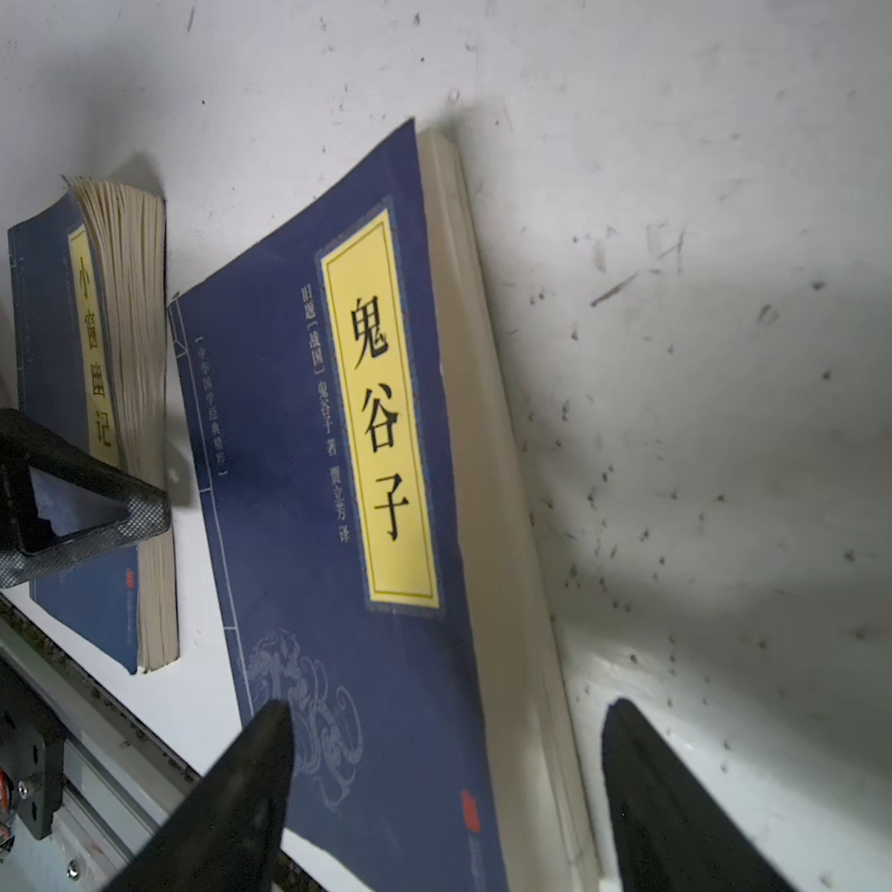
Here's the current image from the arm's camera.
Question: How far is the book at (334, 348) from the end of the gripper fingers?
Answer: 9.3 cm

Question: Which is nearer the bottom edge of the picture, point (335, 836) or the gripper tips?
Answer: point (335, 836)

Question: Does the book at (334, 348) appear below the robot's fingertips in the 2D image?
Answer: no

